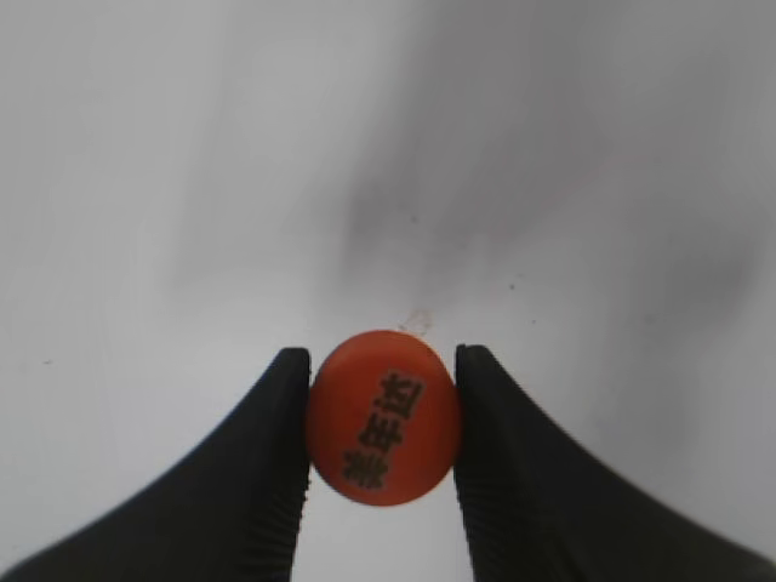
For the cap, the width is 1.0 inches.
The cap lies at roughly 3.9 inches from the camera.
